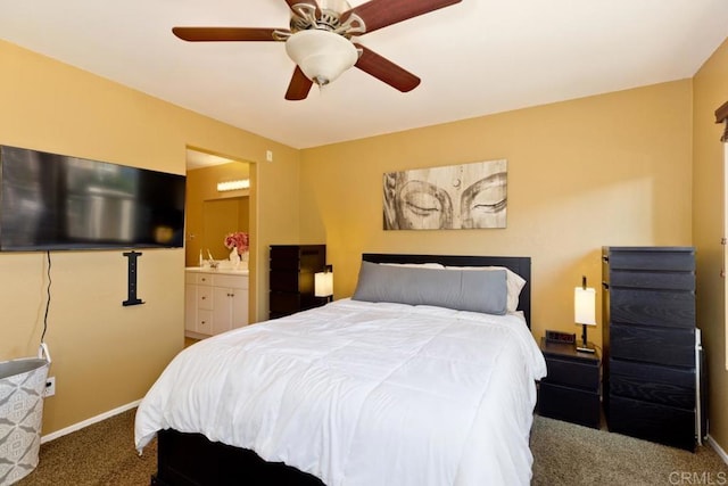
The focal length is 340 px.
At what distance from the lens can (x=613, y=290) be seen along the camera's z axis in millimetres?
2244

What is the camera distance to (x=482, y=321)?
2.30 metres

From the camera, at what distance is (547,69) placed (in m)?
2.35

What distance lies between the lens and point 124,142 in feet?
8.55

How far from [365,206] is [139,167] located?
2.15 m

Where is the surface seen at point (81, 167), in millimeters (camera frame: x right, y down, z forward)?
(-1939, -515, 2305)

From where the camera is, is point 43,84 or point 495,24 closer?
point 495,24

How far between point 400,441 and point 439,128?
3023mm

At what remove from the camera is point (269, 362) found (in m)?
1.50

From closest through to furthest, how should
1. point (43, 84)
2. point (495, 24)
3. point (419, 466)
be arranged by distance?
point (419, 466) → point (495, 24) → point (43, 84)

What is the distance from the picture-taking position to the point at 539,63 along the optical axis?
2256mm

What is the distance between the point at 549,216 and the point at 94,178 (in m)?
3.54

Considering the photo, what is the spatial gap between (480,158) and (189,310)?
13.2 feet

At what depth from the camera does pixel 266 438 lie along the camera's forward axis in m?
1.29

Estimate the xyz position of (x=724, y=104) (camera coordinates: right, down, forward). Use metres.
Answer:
(1.96, -0.75, 1.83)

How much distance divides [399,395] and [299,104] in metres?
2.57

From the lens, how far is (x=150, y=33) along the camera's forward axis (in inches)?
77.7

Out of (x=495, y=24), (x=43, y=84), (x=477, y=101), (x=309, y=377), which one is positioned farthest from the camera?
(x=477, y=101)

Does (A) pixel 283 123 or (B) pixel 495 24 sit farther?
(A) pixel 283 123

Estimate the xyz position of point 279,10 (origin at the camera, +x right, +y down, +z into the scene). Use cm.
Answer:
(-44, -122, 176)

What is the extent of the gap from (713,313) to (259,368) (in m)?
2.74

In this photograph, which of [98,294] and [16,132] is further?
[98,294]

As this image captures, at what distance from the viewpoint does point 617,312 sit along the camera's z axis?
223 cm
